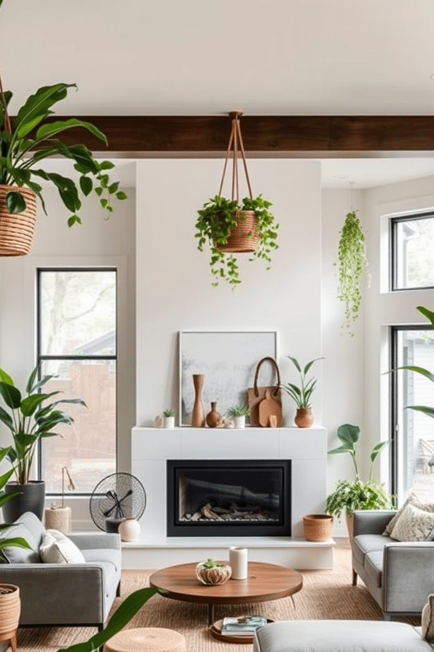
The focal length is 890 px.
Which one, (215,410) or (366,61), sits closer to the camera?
(366,61)

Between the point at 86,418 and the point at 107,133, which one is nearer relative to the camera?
the point at 107,133

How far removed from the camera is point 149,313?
24.2 feet

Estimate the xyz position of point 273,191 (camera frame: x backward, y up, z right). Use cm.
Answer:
(-735, 111, 47)

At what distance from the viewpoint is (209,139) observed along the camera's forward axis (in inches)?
209

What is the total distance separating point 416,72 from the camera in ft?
14.5

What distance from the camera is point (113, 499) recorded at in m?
7.16

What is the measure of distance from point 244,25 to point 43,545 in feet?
10.5

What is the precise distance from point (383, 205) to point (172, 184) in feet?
6.55

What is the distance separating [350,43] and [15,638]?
3.69m

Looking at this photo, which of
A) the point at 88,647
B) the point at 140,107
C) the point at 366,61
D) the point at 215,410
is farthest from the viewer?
the point at 215,410

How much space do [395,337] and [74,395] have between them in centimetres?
299

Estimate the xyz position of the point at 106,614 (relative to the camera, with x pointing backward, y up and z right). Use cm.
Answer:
(-511, -167, -64)

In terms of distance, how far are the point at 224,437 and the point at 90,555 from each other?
1.77 meters

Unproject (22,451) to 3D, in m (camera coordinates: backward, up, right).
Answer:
(-6.65, -0.94, -1.45)

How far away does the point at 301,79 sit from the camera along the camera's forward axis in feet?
14.9

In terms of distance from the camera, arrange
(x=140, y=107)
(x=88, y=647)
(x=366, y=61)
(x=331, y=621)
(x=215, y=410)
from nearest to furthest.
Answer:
(x=88, y=647), (x=331, y=621), (x=366, y=61), (x=140, y=107), (x=215, y=410)

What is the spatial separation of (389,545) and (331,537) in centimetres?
215

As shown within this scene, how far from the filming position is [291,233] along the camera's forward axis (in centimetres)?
736

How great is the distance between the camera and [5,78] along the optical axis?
4.63 m

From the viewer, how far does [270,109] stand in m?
5.12

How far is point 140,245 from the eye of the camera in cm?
735

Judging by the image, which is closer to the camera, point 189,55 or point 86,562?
point 189,55
